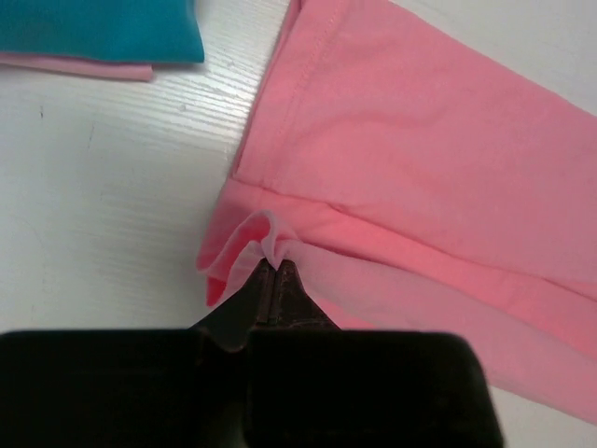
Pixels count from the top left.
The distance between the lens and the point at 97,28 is 150 mm.
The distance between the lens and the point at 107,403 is 31 mm.
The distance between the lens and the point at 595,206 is 262 mm.
